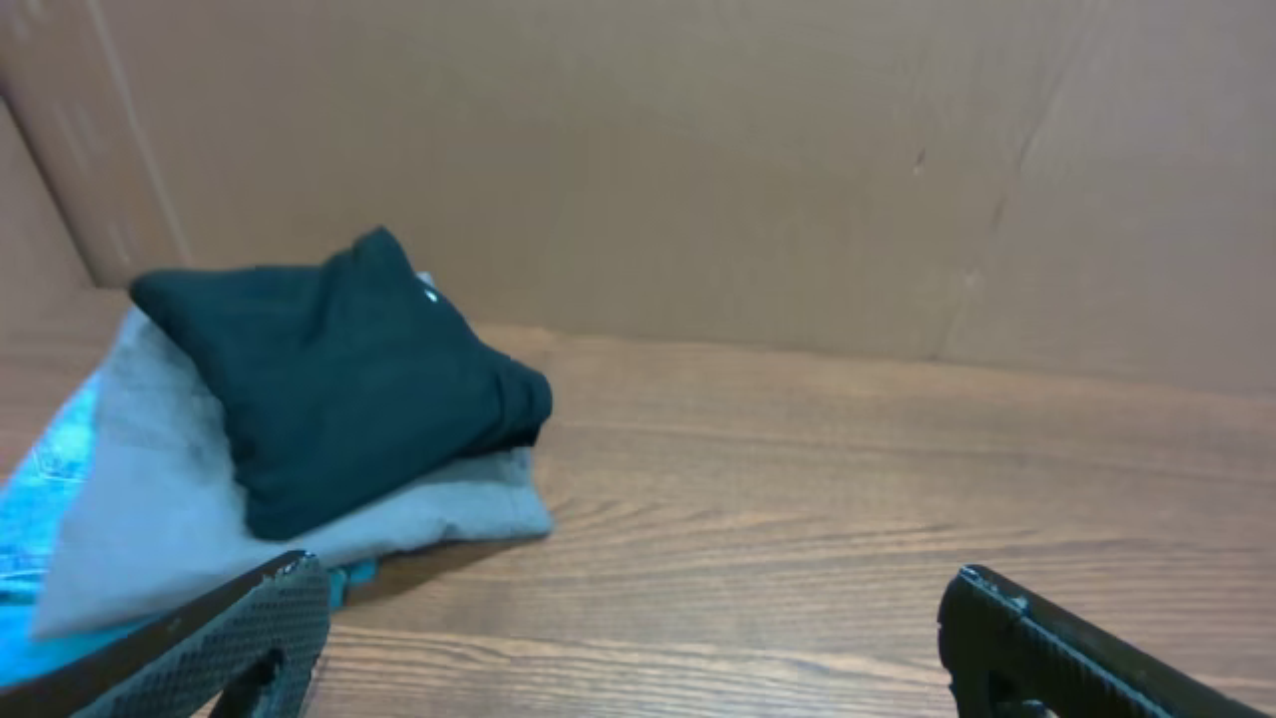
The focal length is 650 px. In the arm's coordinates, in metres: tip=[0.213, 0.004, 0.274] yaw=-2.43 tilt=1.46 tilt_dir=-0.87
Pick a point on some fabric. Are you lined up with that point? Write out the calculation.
Fabric: pixel (361, 385)
Going straight down, the gripper lands: below the image
Error right in the image: about -0.149 m
Error up in the image: about 0.258 m
Image right, in the arm's axes = (cos(yaw), sin(yaw)) = (cos(-2.43), sin(-2.43)) = (-0.757, -0.653)
Image up, in the arm's axes = (-sin(yaw), cos(yaw)) = (0.653, -0.757)
Move = error right * image right + error up * image up = -0.149 * (-0.757, -0.653) + 0.258 * (0.653, -0.757) = (0.281, -0.098) m
Target = tip + move = (0.213, 0.004) + (0.281, -0.098) = (0.494, -0.094) m
Distance to move = sqrt(0.281^2 + (-0.098)^2) = 0.298 m
Lined up (within 0.02 m)? 0.298 >= 0.02, so no
